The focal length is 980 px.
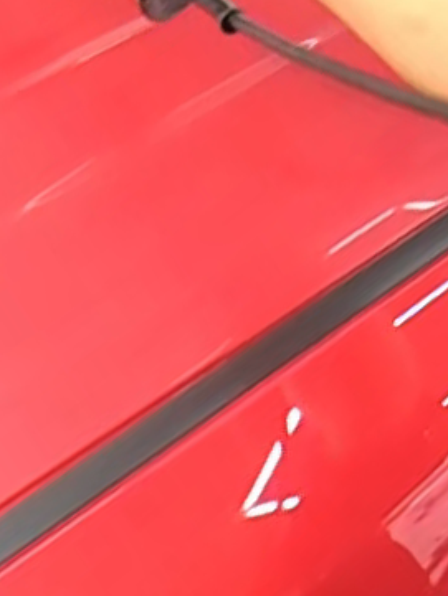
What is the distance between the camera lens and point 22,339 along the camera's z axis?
2.525 feet

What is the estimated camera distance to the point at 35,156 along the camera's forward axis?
2.368ft

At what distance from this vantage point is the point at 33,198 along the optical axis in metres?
0.737

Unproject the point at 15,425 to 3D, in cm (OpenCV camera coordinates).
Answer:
(-15.3, 9.1, 77.5)

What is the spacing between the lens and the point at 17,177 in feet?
2.395

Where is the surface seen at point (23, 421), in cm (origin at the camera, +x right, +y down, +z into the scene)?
(-14.7, 8.9, 77.8)

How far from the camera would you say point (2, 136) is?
71.3 centimetres

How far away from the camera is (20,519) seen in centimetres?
78.0

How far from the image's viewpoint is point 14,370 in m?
0.768

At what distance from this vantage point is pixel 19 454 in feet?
2.526

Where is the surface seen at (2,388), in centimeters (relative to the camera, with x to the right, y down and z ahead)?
(-16.2, 6.4, 76.9)

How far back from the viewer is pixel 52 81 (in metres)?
0.701
